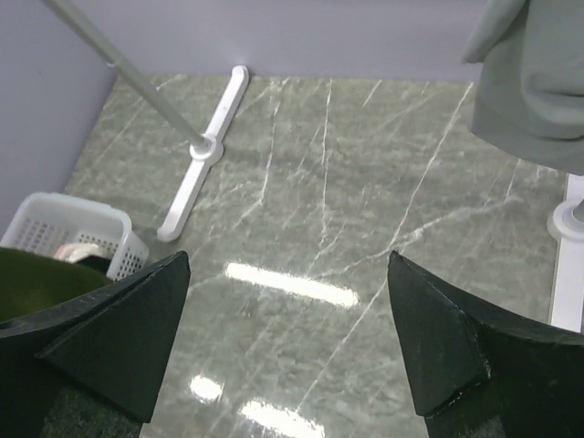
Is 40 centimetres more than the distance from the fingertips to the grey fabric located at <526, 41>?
Yes.
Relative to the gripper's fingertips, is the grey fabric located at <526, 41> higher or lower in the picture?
Higher.
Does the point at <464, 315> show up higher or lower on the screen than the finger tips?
Lower.
